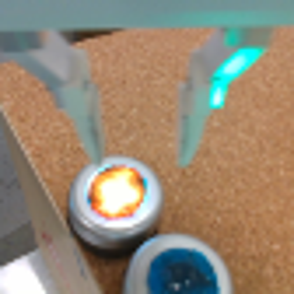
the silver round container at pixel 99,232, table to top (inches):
1.7
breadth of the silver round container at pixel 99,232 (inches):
2.3
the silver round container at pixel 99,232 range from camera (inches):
9.6
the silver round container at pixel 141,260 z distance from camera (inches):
9.0
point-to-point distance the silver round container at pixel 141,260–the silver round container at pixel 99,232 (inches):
1.4
